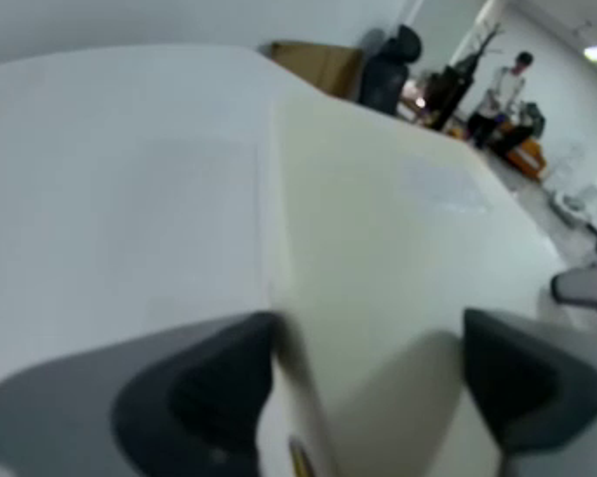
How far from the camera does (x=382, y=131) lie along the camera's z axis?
0.502 ft

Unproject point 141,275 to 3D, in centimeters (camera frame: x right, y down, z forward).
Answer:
(-9.1, 2.4, 15.1)

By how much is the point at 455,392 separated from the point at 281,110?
155 mm

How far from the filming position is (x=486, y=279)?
10.5 centimetres

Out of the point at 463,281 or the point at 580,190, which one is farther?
the point at 580,190

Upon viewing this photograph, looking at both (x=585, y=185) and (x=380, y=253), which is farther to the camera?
(x=585, y=185)

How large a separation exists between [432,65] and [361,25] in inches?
104.35

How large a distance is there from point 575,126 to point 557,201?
1503 millimetres

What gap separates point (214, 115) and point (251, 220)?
0.142 metres

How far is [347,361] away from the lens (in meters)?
0.087

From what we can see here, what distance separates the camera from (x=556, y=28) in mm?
2008

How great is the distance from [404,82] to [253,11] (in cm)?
107.3

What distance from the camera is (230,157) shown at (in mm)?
231

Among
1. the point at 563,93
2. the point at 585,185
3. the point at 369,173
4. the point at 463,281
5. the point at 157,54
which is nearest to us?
the point at 463,281

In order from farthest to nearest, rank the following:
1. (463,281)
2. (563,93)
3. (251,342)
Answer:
1. (563,93)
2. (463,281)
3. (251,342)

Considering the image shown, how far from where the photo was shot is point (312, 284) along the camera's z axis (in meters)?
0.095

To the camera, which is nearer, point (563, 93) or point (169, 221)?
point (169, 221)

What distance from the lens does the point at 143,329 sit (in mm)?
135

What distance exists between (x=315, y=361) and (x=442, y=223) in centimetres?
8.6

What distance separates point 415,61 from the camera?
1060mm

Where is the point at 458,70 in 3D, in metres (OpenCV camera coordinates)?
(1.644, -1.778, 2.047)

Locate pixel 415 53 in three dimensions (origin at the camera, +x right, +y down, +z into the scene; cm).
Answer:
(54.5, -92.4, 100.1)

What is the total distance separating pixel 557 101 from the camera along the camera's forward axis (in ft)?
8.887
